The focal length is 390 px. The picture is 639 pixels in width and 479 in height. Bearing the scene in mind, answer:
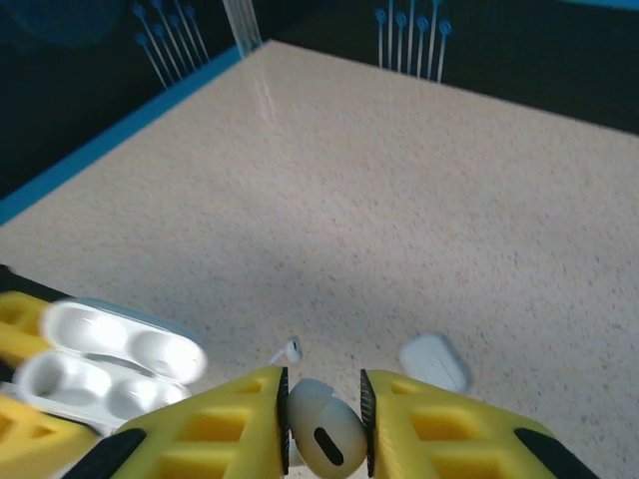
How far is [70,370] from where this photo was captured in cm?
14.4

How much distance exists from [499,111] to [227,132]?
413mm

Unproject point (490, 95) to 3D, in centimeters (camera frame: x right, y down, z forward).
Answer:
(25.6, -22.4, 58.5)

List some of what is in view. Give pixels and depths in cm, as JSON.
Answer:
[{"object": "closed white case", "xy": [434, 361], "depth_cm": 33.7}, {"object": "white earbud", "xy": [321, 431], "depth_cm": 8.1}]

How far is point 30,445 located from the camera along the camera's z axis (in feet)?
0.43

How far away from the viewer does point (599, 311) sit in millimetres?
364

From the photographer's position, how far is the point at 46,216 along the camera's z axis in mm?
563

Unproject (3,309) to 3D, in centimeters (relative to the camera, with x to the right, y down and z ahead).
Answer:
(-12.9, 2.7, 15.8)

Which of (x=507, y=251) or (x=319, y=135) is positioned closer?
(x=507, y=251)

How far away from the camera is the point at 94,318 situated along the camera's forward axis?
142 millimetres

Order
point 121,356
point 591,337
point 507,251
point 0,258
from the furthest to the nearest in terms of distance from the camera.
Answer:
point 0,258
point 507,251
point 591,337
point 121,356

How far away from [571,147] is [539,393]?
334 millimetres

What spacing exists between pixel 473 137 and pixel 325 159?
20.6 centimetres

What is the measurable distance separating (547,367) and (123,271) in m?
0.47

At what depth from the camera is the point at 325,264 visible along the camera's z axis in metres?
0.44

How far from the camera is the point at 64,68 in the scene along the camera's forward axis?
609 mm

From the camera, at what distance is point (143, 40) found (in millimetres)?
682

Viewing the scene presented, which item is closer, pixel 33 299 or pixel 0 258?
pixel 33 299
